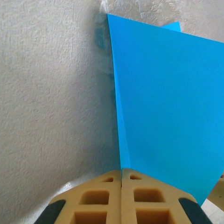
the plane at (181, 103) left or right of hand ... right
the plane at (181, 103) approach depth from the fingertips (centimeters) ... 2.6
